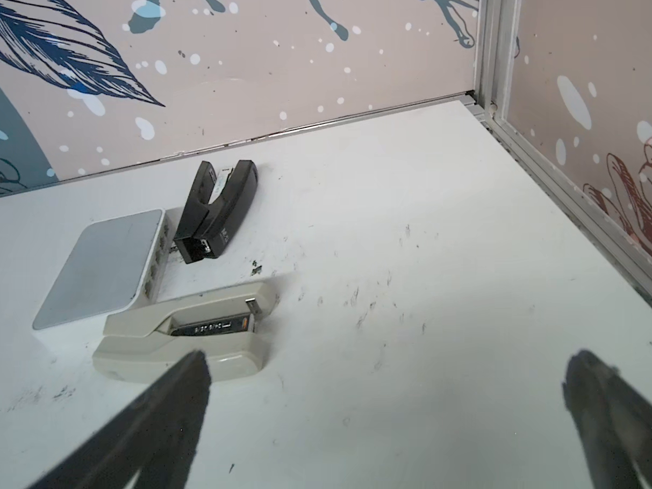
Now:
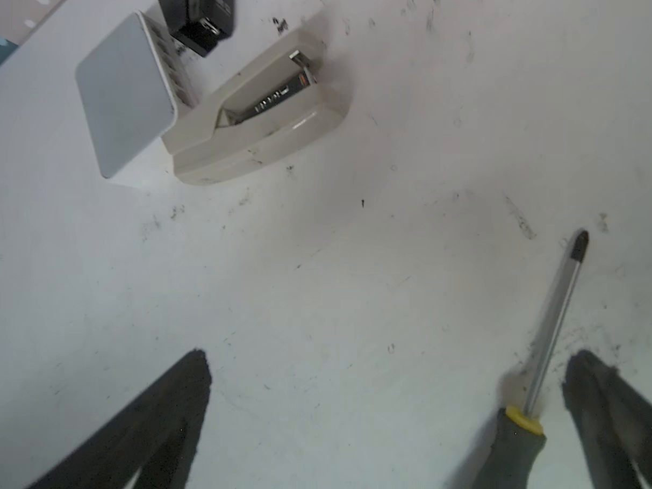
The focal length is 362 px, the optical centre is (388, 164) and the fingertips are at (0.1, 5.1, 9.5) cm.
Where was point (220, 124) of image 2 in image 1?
[160, 329]
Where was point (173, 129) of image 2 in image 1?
[121, 314]
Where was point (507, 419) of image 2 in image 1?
out of view
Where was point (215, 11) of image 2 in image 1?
[217, 237]
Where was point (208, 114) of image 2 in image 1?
[156, 316]
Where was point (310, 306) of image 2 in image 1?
out of view
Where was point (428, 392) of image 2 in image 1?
out of view
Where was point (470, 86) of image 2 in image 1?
[367, 390]
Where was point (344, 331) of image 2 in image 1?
out of view
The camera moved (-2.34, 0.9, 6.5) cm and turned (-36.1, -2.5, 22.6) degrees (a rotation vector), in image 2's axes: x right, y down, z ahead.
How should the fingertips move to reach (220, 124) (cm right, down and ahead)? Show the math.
Match in image 1: (160, 329)
Lens distortion: small, but non-square pixels can throw off triangulation
Estimated depth ≈ 20.5 cm
Right of the camera ≈ -9.5 cm
Down from the camera ≈ -2.1 cm
From the fingertips = (right, down, depth) - fingertips = (-9.5, -2.1, 20.5) - (0.1, 5.1, 9.5) = (-9.6, -7.2, 11.0) cm
Between the fingers? no
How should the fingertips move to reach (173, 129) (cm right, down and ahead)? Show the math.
Match in image 1: (121, 314)
Lens distortion: small, but non-square pixels can throw off triangulation
Estimated depth ≈ 21.0 cm
Right of the camera = (x - centre x) · depth / focal length = (173 - 388) · 21.0 / 362 = -12.5 cm
Down from the camera = (y - centre y) · depth / focal length = (129 - 164) · 21.0 / 362 = -2.0 cm
From the fingertips = (right, down, depth) - fingertips = (-12.5, -2.0, 21.0) - (0.1, 5.1, 9.5) = (-12.6, -7.1, 11.5) cm
Between the fingers? no
